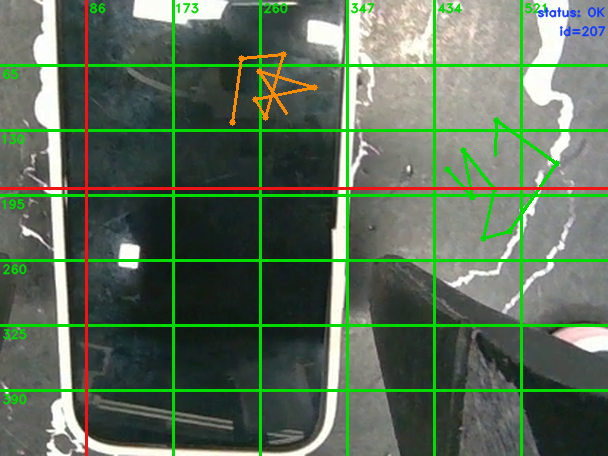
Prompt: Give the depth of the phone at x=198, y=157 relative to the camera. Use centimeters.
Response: 15.6

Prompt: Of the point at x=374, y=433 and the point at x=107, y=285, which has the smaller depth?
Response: point at x=107, y=285

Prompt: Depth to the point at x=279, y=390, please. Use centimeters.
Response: 17.6

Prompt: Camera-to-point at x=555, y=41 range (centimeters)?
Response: 16.8

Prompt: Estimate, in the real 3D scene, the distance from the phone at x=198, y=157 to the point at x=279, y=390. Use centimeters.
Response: 6.8

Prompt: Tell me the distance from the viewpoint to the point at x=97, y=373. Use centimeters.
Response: 17.1

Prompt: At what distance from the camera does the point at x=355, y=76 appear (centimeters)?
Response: 15.5

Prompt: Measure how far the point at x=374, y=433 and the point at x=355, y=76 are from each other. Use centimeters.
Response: 10.6

